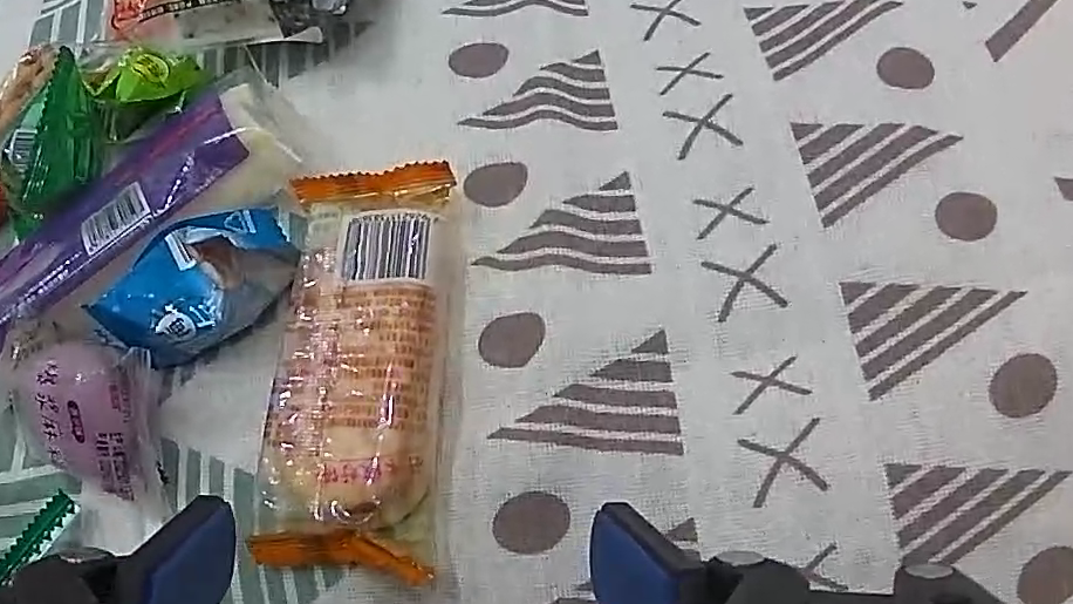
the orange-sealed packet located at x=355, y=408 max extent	99 millimeters
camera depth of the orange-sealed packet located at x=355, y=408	202 millimeters
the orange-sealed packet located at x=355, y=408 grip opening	41 millimeters
